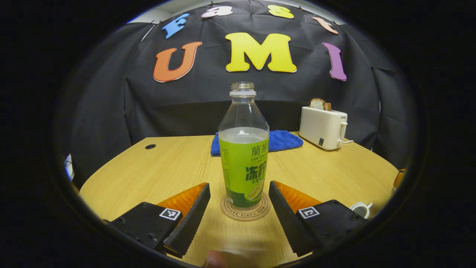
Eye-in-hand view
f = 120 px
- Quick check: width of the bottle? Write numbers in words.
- five centimetres
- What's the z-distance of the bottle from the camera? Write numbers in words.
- twelve centimetres
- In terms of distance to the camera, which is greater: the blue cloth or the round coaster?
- the blue cloth
